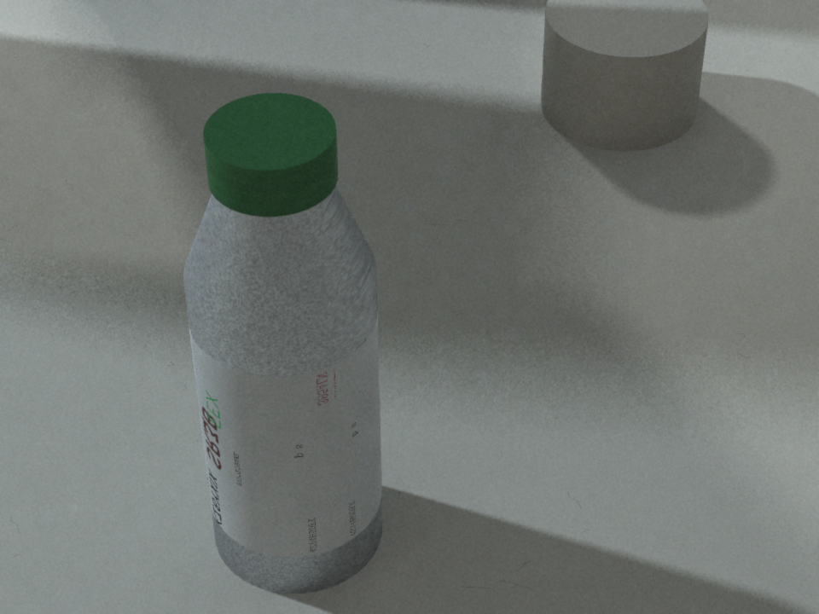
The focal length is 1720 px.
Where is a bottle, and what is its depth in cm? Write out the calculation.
Pixel: (285, 350)
Endpoints: (191, 346), (377, 339)
Apparent span = √((377 - 191)² + (346 - 339)²) = 186 px
Actual span ≈ 4.5 cm
Depth = focal length × actual span / apparent span = 1720 × 4.5 / 186 = 41.6 cm
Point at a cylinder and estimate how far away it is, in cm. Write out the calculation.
Pixel: (623, 70)
Endpoints: (542, 75), (700, 75)
Apparent span = 700 - 542 = 158 px
Actual span ≈ 5.6 cm
Depth = focal length × actual span / apparent span = 1720 × 5.6 / 158 = 61.0 cm
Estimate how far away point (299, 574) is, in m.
0.453
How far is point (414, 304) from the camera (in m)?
0.546
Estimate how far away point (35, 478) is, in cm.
49.0
